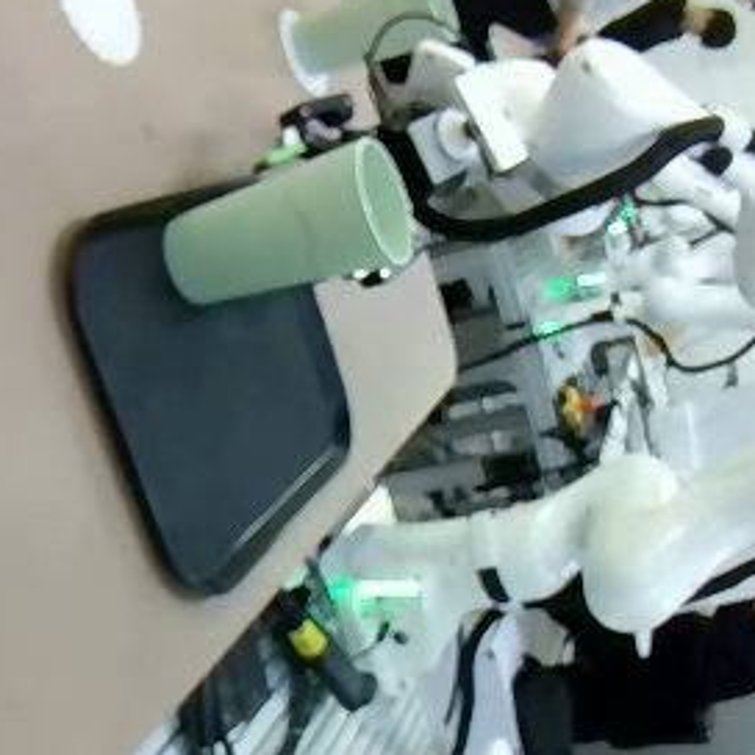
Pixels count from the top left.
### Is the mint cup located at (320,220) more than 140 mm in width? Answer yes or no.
No.

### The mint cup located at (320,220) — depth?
62.8 cm.

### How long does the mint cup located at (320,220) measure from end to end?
17.5 cm.

